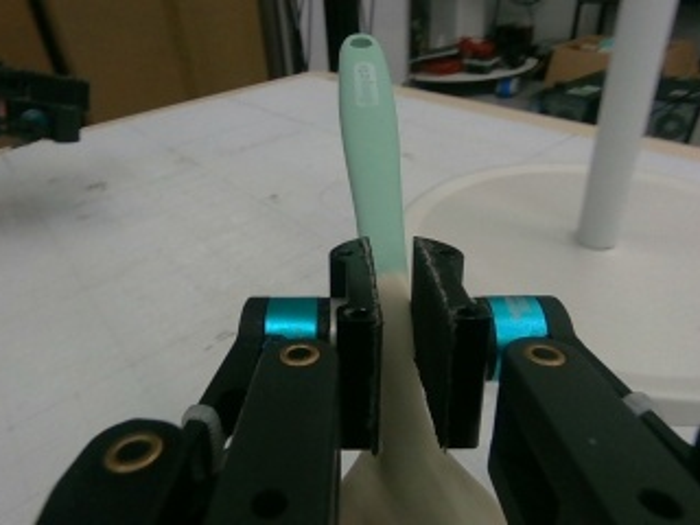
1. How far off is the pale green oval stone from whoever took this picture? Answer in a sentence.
This photo doesn't show any pale green oval stone.
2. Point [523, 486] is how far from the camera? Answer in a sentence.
Along the camera's viewing axis, point [523, 486] is 6.6 cm out.
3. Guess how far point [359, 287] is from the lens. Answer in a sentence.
In camera coordinates, point [359, 287] has a depth of 8.6 cm.
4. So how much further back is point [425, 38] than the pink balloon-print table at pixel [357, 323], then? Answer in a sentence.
I can't see the pink balloon-print table here.
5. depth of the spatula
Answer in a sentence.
The depth of the spatula is 16.4 cm.
